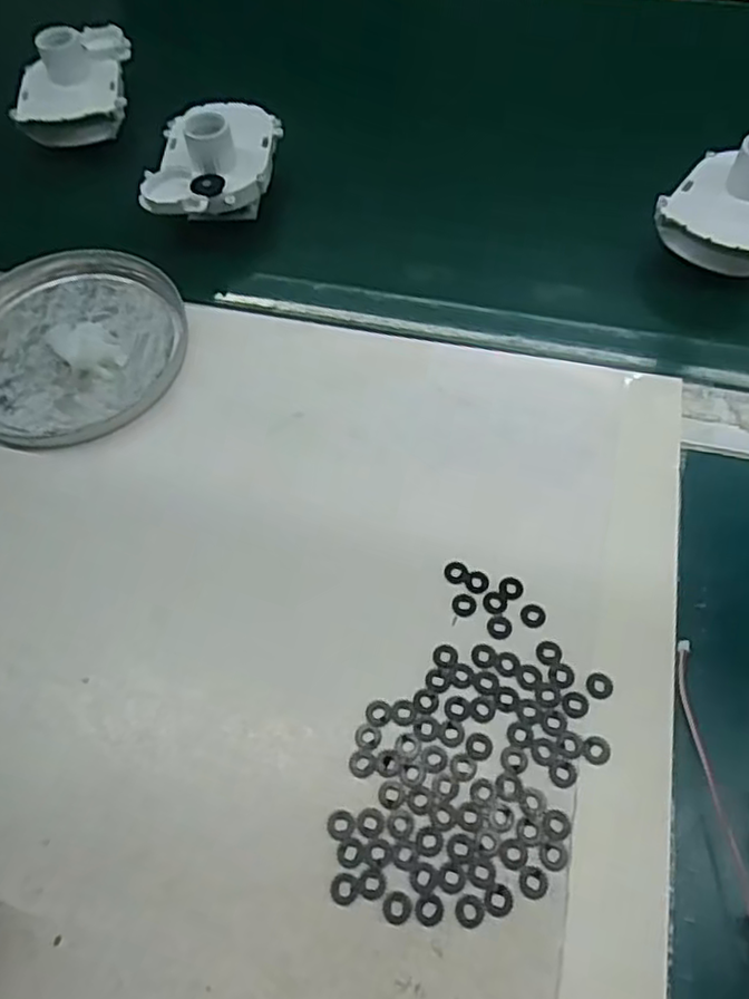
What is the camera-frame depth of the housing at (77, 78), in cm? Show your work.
Edge pixels: (69, 26), (69, 148)
Actual span across the line of sight ~ 8.5 cm
Span in pixels = 148 - 26 = 122 px
Focal length ~ 710 px
Depth = focal length * actual span / span in pixels = 710 * 8.5 / 122 = 49.5 cm
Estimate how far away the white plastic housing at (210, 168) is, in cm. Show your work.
Edge pixels: (144, 173), (272, 173)
Actual span across the line of sight ~ 7.9 cm
Span in pixels = 272 - 144 = 128 px
Depth = focal length * actual span / span in pixels = 710 * 7.9 / 128 = 43.8 cm
